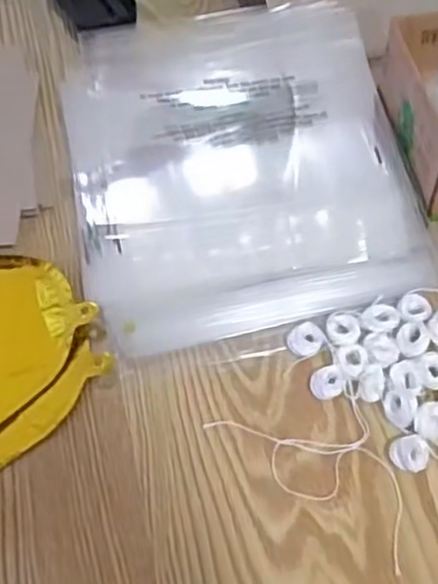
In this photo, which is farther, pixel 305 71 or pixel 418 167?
pixel 305 71

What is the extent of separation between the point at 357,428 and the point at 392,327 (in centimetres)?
6.5

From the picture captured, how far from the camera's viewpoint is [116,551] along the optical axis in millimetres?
349

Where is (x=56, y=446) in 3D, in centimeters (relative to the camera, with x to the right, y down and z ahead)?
(-9.0, 8.6, 38.1)

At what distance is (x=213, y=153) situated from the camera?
0.478 meters

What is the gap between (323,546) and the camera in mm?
346

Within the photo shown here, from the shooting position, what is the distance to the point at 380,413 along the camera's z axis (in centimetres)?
38.1

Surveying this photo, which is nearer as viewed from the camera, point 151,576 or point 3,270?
point 151,576

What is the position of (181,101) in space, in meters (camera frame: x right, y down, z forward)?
(-0.028, -0.140, 0.504)

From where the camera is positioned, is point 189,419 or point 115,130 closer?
point 189,419

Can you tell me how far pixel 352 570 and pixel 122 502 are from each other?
0.123 m

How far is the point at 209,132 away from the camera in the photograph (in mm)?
490

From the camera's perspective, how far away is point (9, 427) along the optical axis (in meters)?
0.385

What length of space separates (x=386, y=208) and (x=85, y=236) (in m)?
0.197

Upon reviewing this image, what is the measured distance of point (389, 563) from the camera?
1.116ft

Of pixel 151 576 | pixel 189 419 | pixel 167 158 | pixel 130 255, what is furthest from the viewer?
pixel 167 158

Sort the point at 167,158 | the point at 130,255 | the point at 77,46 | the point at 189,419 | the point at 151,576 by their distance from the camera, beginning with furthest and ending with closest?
the point at 77,46 → the point at 167,158 → the point at 130,255 → the point at 189,419 → the point at 151,576

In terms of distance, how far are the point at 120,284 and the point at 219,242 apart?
0.227ft

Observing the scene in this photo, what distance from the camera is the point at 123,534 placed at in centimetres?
35.3

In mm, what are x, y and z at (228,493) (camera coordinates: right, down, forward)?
(5, 108, 364)

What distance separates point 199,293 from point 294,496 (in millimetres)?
137

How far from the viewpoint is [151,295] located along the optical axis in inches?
16.59

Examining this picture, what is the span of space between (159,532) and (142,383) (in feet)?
0.281
